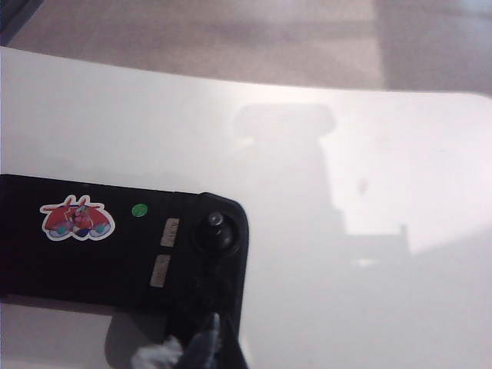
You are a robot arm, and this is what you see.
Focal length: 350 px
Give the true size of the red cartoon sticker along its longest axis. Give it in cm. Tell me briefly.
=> The physical length of the red cartoon sticker comes to roughly 4.2 cm.
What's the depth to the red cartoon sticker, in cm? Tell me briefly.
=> Seen from the camera, the red cartoon sticker lies at a depth of 22.8 cm.
